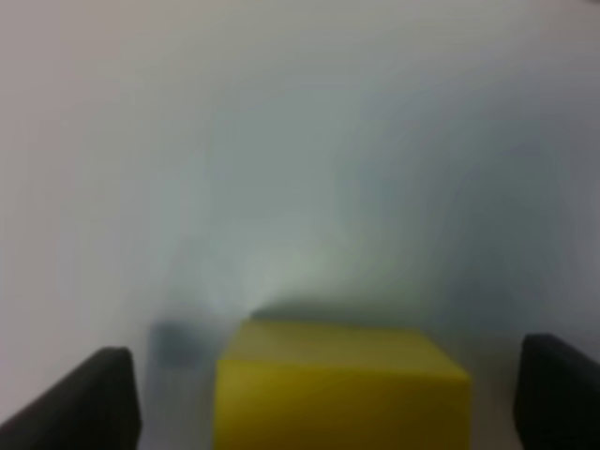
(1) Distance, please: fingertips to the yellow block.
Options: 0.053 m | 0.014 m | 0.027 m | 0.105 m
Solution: 0.027 m
